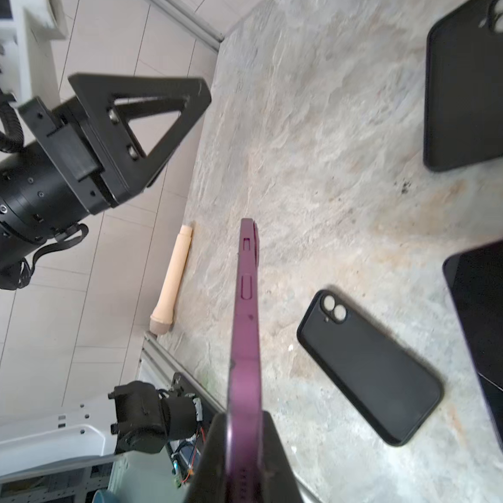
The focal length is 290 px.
How is the purple phone positioned relative to the camera? Give its x, y, z in centimeters, where the axes are x forward, y left, z up. (6.6, -0.2, -4.0)
